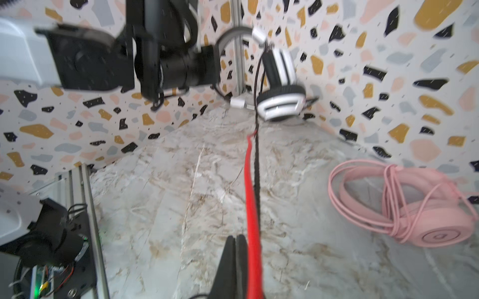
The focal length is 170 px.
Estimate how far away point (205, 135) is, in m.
0.642
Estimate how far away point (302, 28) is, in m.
0.525
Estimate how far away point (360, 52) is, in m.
0.443
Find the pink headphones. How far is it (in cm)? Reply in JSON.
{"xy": [431, 222], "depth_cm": 29.3}
